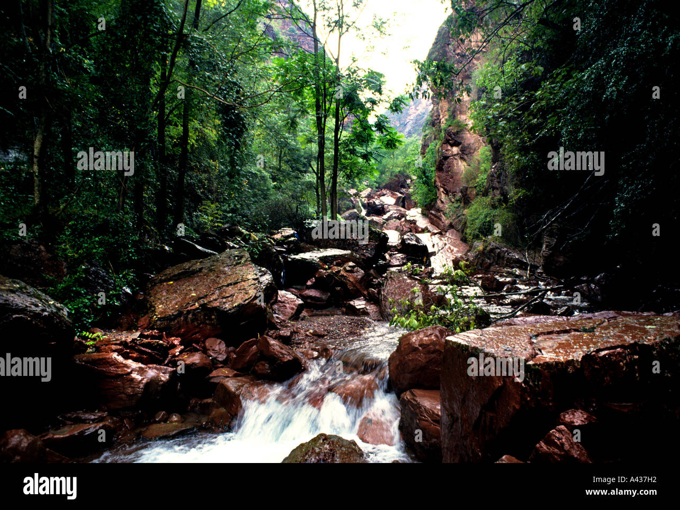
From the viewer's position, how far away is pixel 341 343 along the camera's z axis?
631 centimetres

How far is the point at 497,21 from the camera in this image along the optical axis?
8119 mm

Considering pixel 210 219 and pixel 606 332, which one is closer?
pixel 606 332

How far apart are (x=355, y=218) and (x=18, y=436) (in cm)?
2496

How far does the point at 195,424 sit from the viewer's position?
3951mm

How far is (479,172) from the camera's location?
17751 mm

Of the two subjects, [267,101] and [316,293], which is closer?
[267,101]

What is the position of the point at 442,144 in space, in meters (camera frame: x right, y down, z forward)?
(8.27, -8.91, 21.31)

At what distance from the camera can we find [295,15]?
42.0 ft

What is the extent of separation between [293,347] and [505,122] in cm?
893

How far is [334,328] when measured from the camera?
24.2 ft

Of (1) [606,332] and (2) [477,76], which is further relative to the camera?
(2) [477,76]

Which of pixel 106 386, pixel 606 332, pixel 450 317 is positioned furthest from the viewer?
pixel 450 317

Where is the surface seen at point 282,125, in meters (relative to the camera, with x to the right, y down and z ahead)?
(-3.52, -7.90, 16.13)

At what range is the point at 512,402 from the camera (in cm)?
186

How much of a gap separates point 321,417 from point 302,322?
11.5 ft

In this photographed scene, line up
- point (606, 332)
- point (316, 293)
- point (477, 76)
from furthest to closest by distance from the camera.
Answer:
point (477, 76) > point (316, 293) > point (606, 332)

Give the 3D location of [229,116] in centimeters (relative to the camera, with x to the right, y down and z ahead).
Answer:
(-391, -492, 939)

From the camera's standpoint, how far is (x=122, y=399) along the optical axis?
12.5 ft

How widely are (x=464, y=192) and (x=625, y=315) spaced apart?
1726 centimetres

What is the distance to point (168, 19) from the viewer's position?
6388 mm

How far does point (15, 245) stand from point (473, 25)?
11.1 m

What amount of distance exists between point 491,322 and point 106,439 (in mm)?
5910
